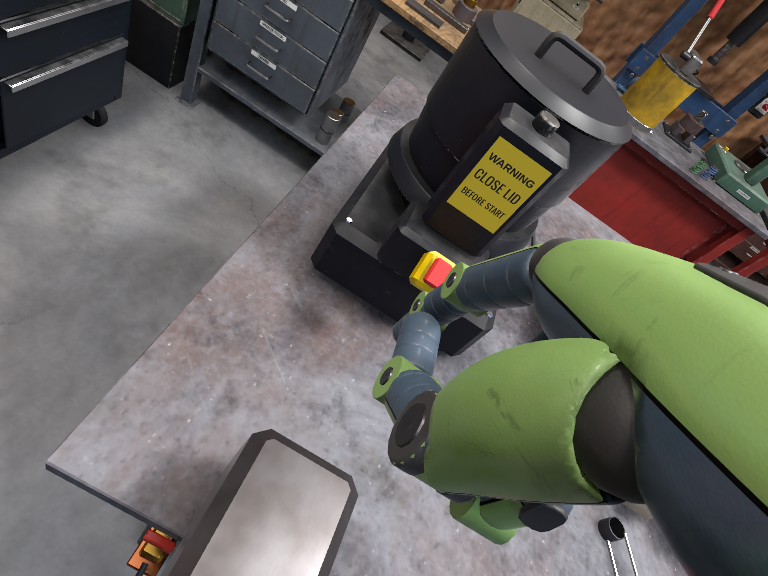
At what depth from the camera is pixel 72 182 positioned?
1.66 m

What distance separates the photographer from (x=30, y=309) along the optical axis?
137.3 centimetres

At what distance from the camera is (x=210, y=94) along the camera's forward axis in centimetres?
226.8

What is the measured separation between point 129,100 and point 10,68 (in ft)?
2.54

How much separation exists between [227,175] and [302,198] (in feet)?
4.23

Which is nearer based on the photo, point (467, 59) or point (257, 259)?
point (467, 59)

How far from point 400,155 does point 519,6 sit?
2972 mm

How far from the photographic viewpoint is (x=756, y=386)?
0.06 m

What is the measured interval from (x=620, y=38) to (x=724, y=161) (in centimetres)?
182.4

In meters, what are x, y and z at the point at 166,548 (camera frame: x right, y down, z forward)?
(-0.408, 0.488, 0.908)

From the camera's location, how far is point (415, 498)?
0.65 m

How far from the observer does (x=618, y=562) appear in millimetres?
755

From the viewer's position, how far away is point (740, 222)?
7.149 feet

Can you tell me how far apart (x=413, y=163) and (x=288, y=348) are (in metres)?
0.34

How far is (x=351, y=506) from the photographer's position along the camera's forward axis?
476 millimetres

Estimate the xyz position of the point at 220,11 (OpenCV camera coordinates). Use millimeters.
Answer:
(-612, -1035, 1814)

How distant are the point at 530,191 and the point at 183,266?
1407 millimetres

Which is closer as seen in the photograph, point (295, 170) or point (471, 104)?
point (471, 104)

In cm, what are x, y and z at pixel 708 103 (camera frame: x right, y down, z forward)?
(218.6, -124.3, 326.4)

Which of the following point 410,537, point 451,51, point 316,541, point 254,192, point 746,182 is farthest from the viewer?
point 746,182

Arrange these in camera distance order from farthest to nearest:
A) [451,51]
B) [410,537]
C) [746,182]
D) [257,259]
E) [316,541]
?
1. [746,182]
2. [451,51]
3. [257,259]
4. [410,537]
5. [316,541]

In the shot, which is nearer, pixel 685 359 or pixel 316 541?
pixel 685 359

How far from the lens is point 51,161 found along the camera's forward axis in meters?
1.67
